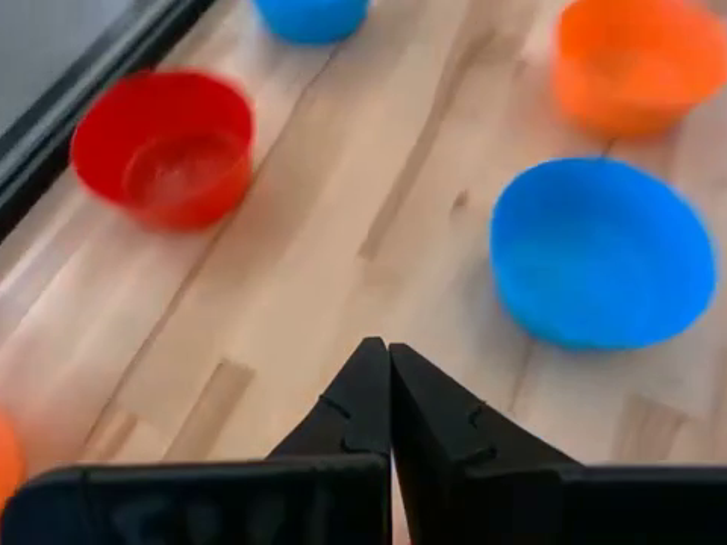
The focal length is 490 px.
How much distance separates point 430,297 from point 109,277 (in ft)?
0.66

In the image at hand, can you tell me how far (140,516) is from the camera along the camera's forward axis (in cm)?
3.6

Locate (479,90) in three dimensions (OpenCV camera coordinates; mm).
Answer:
(83, -132, 358)

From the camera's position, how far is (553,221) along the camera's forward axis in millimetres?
304

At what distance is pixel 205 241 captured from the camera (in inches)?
12.28

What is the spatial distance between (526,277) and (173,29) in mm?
340

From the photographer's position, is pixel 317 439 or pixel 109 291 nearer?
pixel 317 439

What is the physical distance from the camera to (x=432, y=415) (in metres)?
0.07

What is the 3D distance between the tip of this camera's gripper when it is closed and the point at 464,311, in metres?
0.18

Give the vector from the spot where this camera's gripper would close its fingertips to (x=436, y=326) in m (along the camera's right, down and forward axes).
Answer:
(0.035, 0.011, 0.174)

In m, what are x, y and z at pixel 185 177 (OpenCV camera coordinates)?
(-0.122, -0.065, 0.332)

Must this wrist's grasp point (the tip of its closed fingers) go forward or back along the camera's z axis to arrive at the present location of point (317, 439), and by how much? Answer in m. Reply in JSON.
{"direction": "back", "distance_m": 0.046}

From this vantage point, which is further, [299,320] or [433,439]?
[299,320]

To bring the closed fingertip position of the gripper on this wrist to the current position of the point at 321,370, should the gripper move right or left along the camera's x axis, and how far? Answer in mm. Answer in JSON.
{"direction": "left", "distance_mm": 30}

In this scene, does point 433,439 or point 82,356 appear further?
point 82,356

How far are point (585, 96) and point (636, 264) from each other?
11.8 cm

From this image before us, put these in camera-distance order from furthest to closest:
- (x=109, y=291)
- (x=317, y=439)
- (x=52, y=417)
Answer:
(x=109, y=291)
(x=52, y=417)
(x=317, y=439)

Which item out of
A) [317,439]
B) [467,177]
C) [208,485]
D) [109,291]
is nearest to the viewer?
[208,485]

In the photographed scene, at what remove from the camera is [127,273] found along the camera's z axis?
0.30m

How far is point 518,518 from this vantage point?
4.5 cm

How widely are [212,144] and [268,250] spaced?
0.10 meters

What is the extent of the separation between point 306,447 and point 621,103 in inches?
13.04

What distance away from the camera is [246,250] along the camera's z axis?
30.8 centimetres

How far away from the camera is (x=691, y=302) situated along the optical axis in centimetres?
25.0

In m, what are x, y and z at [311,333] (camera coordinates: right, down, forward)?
(-0.031, 0.036, 0.284)

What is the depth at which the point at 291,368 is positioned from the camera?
0.903 feet

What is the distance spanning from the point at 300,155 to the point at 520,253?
0.16m
